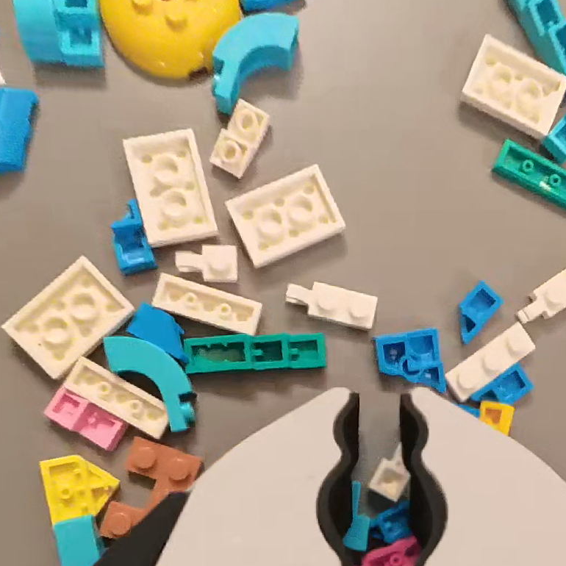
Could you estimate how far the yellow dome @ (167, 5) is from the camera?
0.162 m.
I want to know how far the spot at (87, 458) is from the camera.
0.143 m.
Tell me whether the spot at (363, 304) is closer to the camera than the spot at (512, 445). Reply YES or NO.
NO.
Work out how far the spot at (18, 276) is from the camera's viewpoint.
0.155 m.
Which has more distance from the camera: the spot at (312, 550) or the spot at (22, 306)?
The spot at (22, 306).
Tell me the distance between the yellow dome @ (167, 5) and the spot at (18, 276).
0.071 m.
